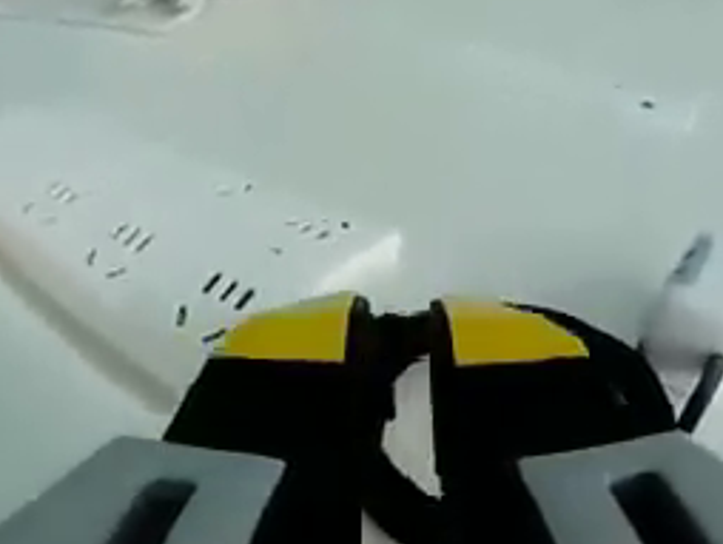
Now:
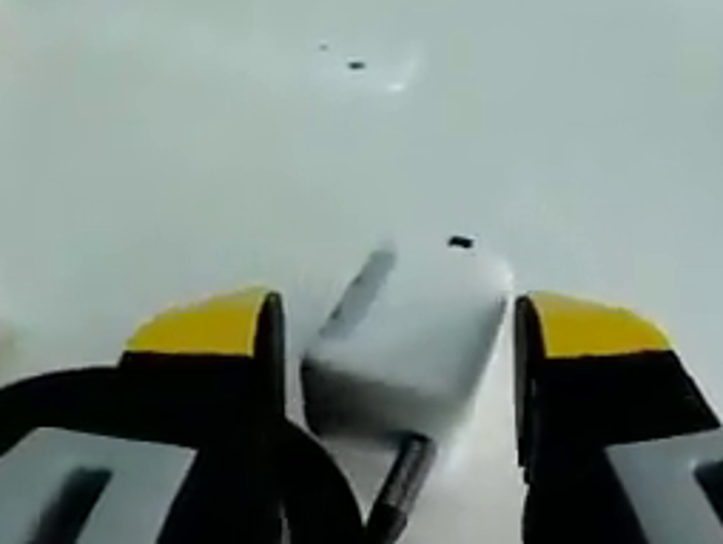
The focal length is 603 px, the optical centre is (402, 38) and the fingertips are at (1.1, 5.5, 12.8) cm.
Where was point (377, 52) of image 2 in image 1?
[664, 95]
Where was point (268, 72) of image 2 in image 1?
[576, 102]
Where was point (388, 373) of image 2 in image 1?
[712, 312]
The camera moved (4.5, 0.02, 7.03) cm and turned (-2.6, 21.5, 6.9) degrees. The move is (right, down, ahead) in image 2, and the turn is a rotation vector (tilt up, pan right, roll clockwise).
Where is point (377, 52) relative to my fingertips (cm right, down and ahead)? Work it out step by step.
Same point in image 1: (664, 95)
Lens distortion: too large to triangulate
Depth ≈ 37.3 cm
Right of the camera = (x - centre x) × depth / focal length = (377 - 402) × 37.3 / 603 = -1.5 cm
Down from the camera = (y - centre y) × depth / focal length = (52 - 38) × 37.3 / 603 = 0.9 cm
Offset = (right, down, depth) - fingertips = (-1.5, 0.9, 37.3) - (1.1, 5.5, 12.8) = (-2.6, -4.6, 24.5) cm
If I closed now, would that point be between the fingertips? no
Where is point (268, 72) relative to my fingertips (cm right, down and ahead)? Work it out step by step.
Same point in image 1: (576, 102)
Lens distortion: too large to triangulate
Depth ≈ 33.6 cm
Right of the camera ≈ -7.6 cm
Down from the camera ≈ 2.0 cm
Offset = (right, down, depth) - fingertips = (-7.6, 2.0, 33.6) - (1.1, 5.5, 12.8) = (-8.7, -3.5, 20.8) cm
If I closed now, would that point be between the fingertips? no
